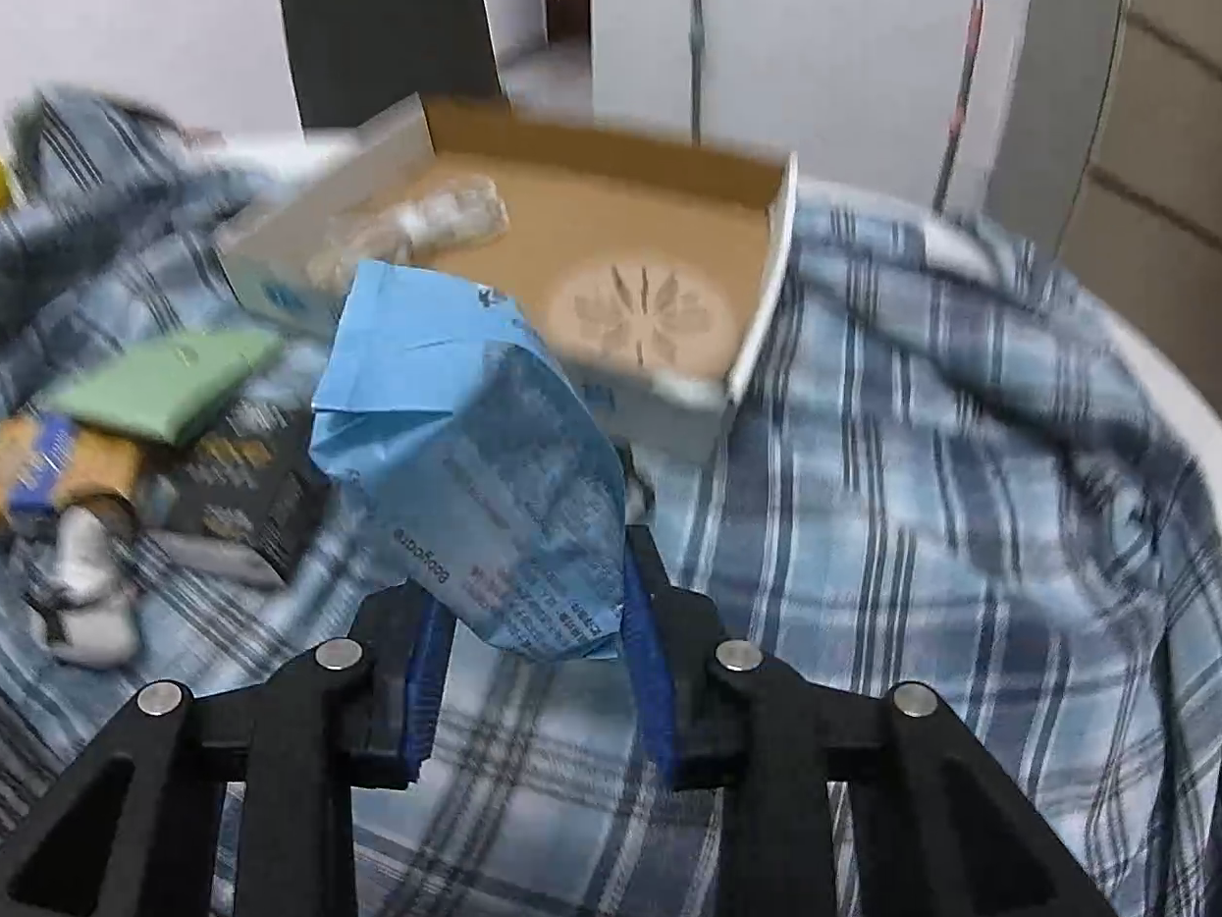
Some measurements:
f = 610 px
### Which way does the blue plaid cloth at 942,490 have to go in the picture to reach the box at 675,295? Up or down?
up

### Which way along the image's horizontal axis does the box at 675,295 need to go to meet the blue plaid cloth at 942,490? Reply with left or right.
right

### Pretend the robot grabs the blue plaid cloth at 942,490 and brings it to the light blue soft pack at 484,476. Does the gripper carry it left or right in the frame?
left

### To drag the box at 675,295 across to the light blue soft pack at 484,476, does it go up or down in the image?
down

### Camera-relative depth: does the box at 675,295 move closer or farther to get to the light blue soft pack at 484,476?
closer

### is a 0.9 inches opening between the fingers wide enough for the light blue soft pack at 484,476? Write 1 for yes and 0 for no.
0

### From where the camera sits, is the blue plaid cloth at 942,490 farther or closer than the light blue soft pack at 484,476?
farther

